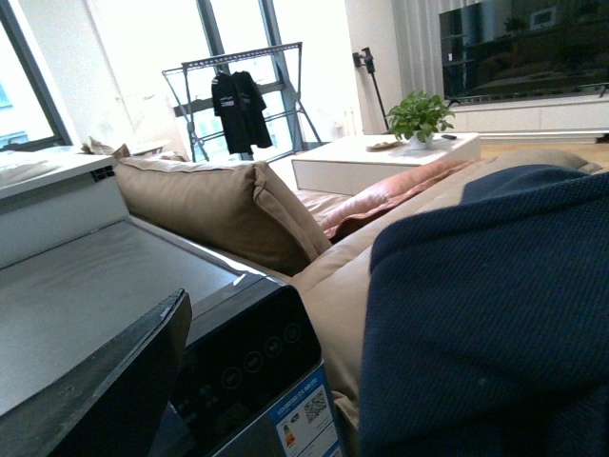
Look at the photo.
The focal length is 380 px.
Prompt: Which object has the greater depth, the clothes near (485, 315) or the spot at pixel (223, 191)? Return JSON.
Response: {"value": "spot at pixel (223, 191)"}

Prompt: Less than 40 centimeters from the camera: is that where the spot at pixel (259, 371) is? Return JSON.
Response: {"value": true}

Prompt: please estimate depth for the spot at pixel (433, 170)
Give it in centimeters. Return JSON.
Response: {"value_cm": 109.3}

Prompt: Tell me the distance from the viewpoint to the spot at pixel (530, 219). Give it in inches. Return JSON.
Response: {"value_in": 2.9}

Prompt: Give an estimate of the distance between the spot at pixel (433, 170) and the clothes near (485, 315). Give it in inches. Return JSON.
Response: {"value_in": 43.0}

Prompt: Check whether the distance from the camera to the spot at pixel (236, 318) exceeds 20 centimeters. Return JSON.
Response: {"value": true}

